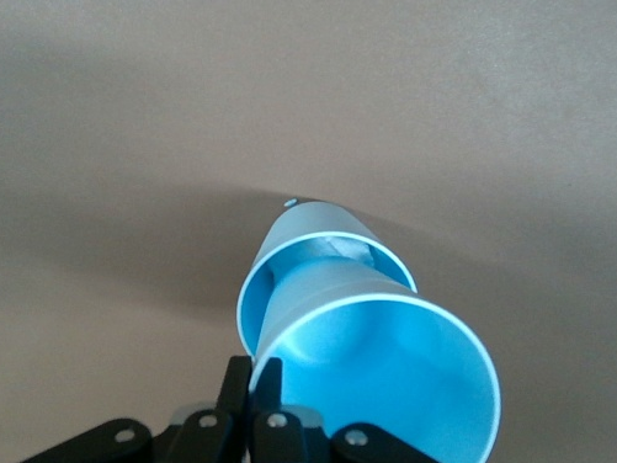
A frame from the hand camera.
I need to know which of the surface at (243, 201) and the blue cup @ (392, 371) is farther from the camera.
surface at (243, 201)
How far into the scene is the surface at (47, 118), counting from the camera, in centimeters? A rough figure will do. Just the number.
24
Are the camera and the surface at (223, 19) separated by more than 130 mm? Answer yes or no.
Yes.
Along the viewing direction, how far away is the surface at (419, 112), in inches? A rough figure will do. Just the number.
10
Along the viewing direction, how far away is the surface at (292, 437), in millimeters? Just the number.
111
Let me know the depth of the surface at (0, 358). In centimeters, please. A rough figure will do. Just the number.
29
